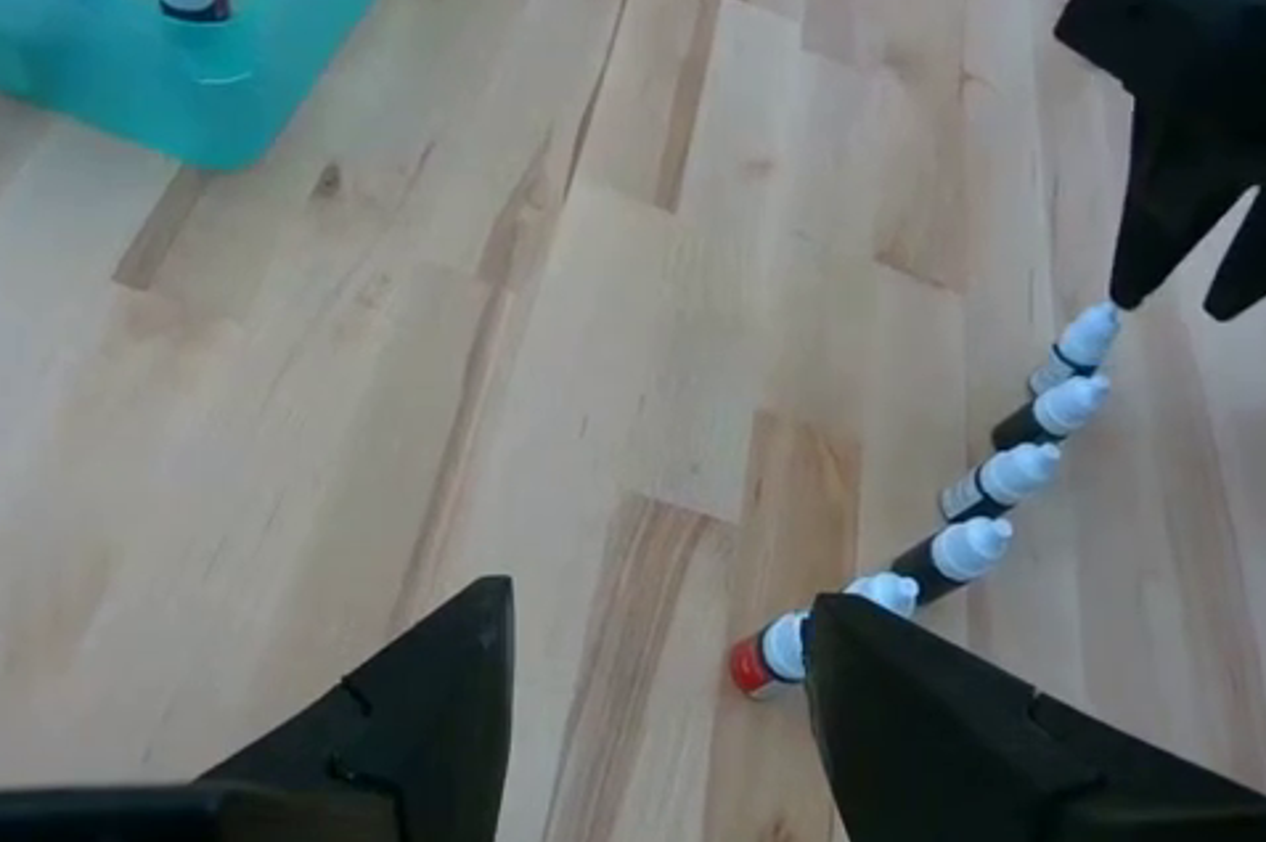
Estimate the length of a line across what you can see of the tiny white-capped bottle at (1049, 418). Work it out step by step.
Physical size ≈ 4.6 cm
Opposite edges: (996, 450), (1108, 383)
Apparent size = √((1108 - 996)² + (450 - 383)²) = 131 px
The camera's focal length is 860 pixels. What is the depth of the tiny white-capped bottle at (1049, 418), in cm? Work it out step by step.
Distance = focal length · physical size / apparent size = 860 · 4.6 / 131 = 30.2 cm
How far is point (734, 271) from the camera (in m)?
0.339
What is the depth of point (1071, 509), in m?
0.329
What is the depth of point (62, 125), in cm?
29.0
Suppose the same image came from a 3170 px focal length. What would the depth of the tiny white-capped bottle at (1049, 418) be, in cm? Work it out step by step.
Distance = focal length · physical size / apparent size = 3170 · 4.6 / 131 = 111.3 cm
